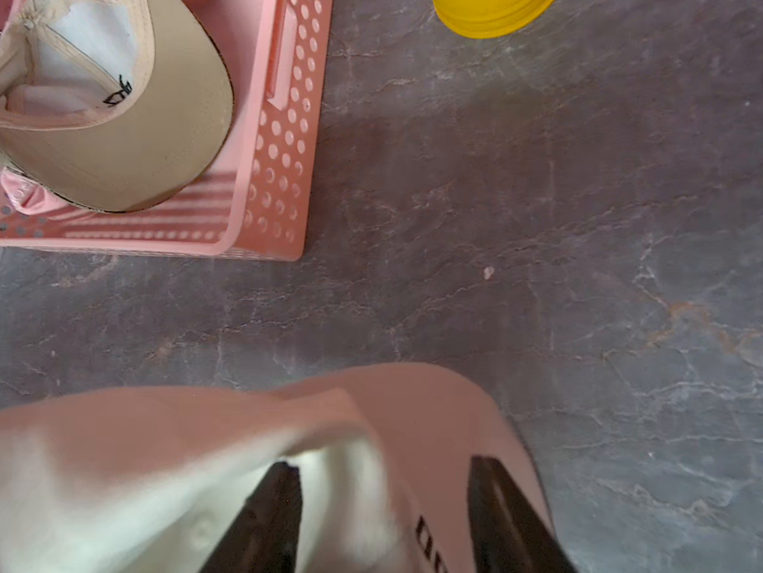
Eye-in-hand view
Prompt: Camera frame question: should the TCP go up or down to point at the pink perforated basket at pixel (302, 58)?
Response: up

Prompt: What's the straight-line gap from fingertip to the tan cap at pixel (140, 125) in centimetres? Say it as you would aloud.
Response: thirty-six centimetres

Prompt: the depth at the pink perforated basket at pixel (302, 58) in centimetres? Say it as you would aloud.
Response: thirty-one centimetres

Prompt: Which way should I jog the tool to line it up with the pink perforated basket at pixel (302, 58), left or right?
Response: left

